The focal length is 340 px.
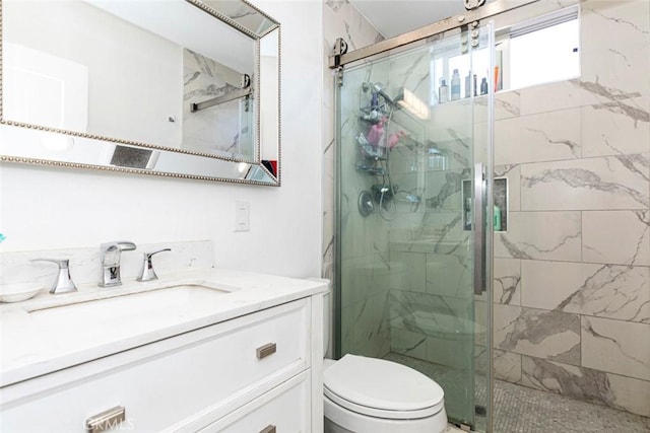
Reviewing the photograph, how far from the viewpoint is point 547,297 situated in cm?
213

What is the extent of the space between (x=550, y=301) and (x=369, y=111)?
1630mm

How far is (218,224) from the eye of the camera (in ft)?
4.37

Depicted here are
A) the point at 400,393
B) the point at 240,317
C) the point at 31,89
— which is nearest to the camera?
the point at 240,317

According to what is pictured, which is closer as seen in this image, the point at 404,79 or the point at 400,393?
the point at 400,393

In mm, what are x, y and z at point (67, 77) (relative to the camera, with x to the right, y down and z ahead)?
(-713, -385, 946)

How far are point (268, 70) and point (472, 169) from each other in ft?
3.50

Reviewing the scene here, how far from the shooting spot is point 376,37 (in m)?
2.55

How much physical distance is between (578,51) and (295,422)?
2491 millimetres

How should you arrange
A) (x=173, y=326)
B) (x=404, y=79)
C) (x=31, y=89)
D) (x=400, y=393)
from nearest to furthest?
(x=173, y=326)
(x=31, y=89)
(x=400, y=393)
(x=404, y=79)

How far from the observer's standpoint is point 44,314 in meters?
0.77

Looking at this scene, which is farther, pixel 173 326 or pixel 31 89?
pixel 31 89

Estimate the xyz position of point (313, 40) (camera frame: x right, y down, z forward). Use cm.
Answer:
(-7, -99, 192)

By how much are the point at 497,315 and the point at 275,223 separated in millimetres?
1672

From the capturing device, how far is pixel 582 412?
1.89 metres

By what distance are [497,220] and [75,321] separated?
7.64 ft

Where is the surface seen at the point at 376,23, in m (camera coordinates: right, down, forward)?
(0.37, -1.40, 2.48)

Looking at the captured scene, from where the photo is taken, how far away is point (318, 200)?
6.46 feet

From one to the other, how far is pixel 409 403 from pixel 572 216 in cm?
162

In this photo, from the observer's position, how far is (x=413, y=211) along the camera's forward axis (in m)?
1.92

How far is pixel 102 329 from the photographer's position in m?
0.58

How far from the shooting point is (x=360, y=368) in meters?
1.43

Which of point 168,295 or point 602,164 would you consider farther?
point 602,164
